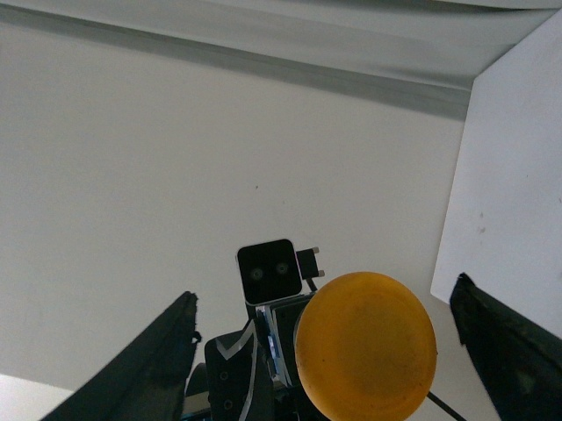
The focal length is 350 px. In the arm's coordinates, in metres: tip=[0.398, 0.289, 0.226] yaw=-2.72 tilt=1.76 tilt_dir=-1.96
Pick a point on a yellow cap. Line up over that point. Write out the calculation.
Yellow cap: pixel (364, 346)
Going straight down, the gripper lands at: (315, 294)
Error right in the picture ≈ -0.010 m, after correcting for the viewing angle (in raw pixels, the point is right of the landing spot)
Error up in the picture ≈ -0.008 m
Picture right, in the arm's axes = (cos(yaw), sin(yaw)) = (cos(-2.72), sin(-2.72)) = (-0.912, -0.409)
Picture up, in the arm's axes = (-sin(yaw), cos(yaw)) = (0.409, -0.912)
Move = error right × picture right + error up × picture up = -0.010 × (-0.912, -0.409) + (-0.008) × (0.409, -0.912) = (0.006, 0.011) m
Goal = tip + move = (0.398, 0.289) + (0.006, 0.011) = (0.404, 0.300) m
Distance to move = √(0.006² + 0.011²) = 0.013 m
Lined up to begin with (within 0.02 m)? 0.013 < 0.02, so yes
